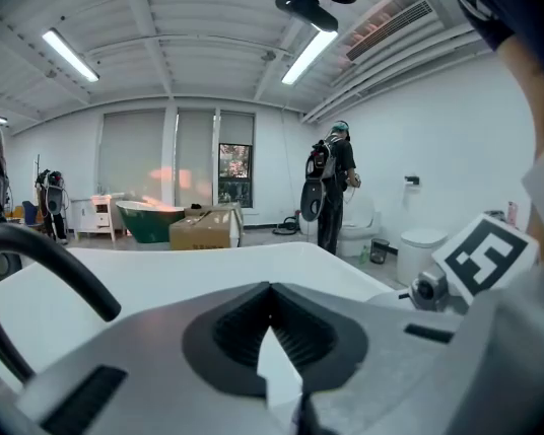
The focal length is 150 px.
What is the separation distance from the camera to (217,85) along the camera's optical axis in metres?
2.271

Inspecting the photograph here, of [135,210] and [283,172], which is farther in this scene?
[283,172]

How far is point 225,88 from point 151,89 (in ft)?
4.919

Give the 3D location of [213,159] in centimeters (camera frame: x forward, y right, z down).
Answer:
(290.7, -120.7, -118.2)

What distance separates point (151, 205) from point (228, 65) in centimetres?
278.0

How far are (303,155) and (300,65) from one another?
2.102m

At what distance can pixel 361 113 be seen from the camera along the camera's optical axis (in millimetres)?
2134

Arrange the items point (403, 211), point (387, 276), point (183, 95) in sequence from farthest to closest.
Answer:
point (183, 95) > point (403, 211) > point (387, 276)

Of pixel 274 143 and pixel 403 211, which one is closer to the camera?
pixel 403 211

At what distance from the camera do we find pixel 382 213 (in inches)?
82.44

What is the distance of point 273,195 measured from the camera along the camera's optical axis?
3.446 m

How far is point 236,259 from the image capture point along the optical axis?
2.476ft

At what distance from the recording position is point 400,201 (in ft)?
5.878

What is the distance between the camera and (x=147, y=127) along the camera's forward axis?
2325mm

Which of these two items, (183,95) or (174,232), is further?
(183,95)

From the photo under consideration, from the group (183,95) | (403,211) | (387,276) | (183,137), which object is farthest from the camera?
(183,137)

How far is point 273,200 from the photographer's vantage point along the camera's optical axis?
3.470 m

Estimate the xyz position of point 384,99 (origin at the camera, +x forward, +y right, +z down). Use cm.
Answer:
(167.2, 176.7, -181.2)

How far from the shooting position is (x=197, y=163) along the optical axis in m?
2.895

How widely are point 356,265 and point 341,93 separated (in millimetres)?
2665

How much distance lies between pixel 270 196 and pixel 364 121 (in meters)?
2.416

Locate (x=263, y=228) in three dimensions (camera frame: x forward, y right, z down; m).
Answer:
(3.506, -0.198, 0.258)

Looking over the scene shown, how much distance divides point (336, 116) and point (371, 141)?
1147 millimetres
